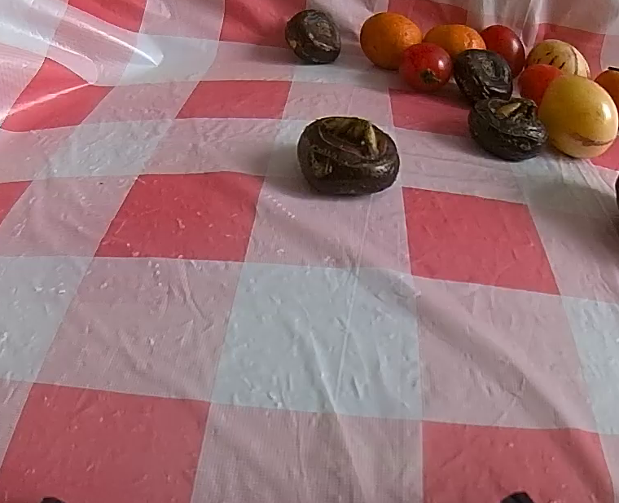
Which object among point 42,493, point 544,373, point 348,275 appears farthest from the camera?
point 348,275

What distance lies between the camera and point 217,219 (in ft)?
0.605

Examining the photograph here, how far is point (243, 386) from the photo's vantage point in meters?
0.130

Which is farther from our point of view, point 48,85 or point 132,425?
point 48,85

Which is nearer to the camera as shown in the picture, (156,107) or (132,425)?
(132,425)

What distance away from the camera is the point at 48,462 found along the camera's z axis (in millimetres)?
109

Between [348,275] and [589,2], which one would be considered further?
[589,2]

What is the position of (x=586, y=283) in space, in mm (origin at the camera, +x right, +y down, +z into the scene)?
(103, 7, 169)

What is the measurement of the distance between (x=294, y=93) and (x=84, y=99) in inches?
4.99

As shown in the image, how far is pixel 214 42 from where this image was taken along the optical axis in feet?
1.062

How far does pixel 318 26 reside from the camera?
0.306 meters

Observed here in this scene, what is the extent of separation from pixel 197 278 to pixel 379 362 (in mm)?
65

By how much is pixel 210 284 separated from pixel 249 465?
0.065 meters

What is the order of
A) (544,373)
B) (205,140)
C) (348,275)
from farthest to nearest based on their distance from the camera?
(205,140)
(348,275)
(544,373)

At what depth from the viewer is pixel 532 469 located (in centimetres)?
11.3

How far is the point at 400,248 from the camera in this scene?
176 mm

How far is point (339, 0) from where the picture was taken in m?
0.318

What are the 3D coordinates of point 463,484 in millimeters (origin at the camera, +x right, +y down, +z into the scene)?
(39, 55, 110)

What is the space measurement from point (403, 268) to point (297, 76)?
0.175 m

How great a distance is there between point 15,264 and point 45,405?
7.0 centimetres

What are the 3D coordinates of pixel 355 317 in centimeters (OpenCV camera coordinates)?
(1.4, 2.0, 15.0)

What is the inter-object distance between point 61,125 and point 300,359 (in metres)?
0.208

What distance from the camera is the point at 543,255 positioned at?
0.179 m
